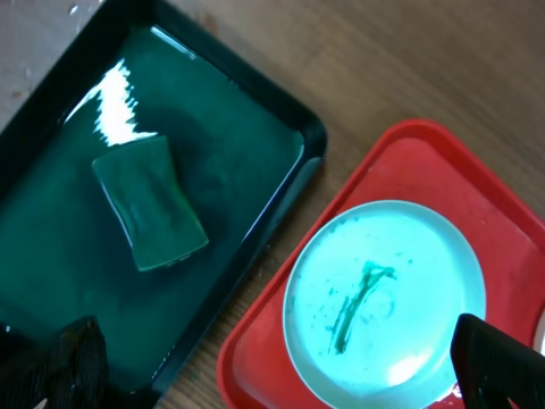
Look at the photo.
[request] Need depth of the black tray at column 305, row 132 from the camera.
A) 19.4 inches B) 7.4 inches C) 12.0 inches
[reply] C)
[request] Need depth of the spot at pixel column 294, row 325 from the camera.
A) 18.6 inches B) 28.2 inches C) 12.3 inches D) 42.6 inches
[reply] C)
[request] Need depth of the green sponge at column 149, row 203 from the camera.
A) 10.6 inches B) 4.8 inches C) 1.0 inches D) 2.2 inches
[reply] A)
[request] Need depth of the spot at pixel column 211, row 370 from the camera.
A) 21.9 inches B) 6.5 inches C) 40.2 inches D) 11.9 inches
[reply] D)
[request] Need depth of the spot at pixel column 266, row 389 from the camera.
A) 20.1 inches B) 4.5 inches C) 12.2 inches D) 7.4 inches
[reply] C)
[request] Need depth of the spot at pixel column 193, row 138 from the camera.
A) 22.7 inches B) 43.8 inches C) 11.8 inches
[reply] C)
